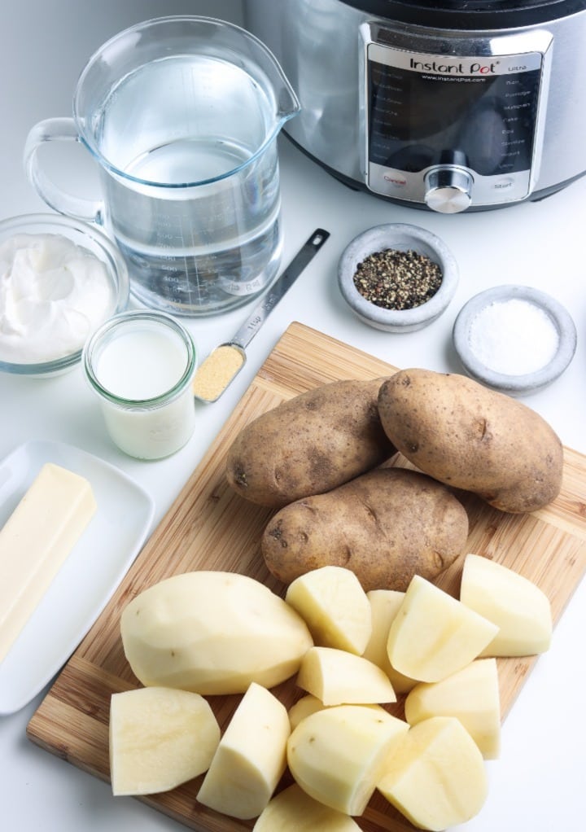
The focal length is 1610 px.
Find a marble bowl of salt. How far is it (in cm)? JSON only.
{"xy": [514, 339], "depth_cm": 97.0}
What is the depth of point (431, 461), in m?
0.882
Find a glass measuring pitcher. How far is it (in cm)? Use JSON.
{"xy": [181, 160], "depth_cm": 96.8}
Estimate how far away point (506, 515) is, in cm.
93.0
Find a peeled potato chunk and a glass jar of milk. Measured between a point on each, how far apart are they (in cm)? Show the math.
Peeled potato chunk: pixel (212, 633), depth: about 84.4 cm
Glass jar of milk: pixel (144, 381), depth: about 91.5 cm
Offset in the image plane: about 14.0 cm
Depth offset = 91.5 - 84.4 = 7.1 cm
Total distance = sqrt(offset in the image plane^2 + depth offset^2) = sqrt(14.0^2 + 7.1^2) = 15.7 cm
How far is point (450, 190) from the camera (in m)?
0.941
